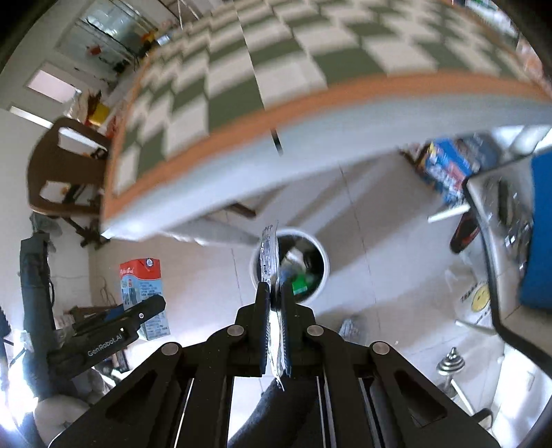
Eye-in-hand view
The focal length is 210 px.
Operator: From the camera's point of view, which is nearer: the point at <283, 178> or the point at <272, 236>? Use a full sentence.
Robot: Between the point at <272, 236> and the point at <283, 178>, the nearer to the camera turns out to be the point at <272, 236>.
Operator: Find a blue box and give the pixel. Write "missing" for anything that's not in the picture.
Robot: <449, 165>
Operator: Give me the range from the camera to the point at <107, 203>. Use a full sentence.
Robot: The distance from the camera to the point at <107, 203> is 0.281 m.
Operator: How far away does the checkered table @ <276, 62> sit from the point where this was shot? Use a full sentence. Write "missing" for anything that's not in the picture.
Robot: From the viewpoint of this photo, the checkered table @ <276, 62> is 0.208 m away.
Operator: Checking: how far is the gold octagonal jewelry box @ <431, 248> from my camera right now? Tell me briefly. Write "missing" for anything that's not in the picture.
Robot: missing
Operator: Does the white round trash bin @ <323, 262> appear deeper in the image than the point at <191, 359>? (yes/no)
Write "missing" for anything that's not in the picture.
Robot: Yes
